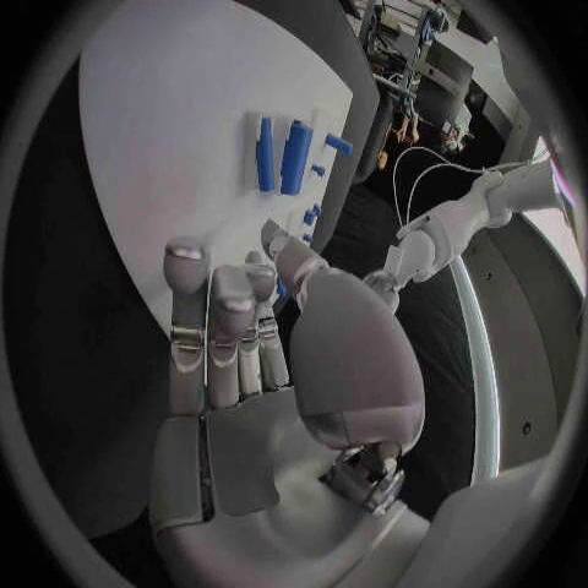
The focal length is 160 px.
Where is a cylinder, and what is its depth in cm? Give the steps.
Location: (295, 156)
Opposite edges: (286, 194), (302, 124)
Size in the image = sqrt((302 - 286)^2 + (194 - 124)^2) = 72 px
True size: about 6.2 cm
Distance = focal length * true size / size in the image = 160 * 6.2 / 72 = 13.8 cm
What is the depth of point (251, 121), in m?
0.11
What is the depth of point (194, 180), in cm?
9.5
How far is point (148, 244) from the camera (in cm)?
8.5
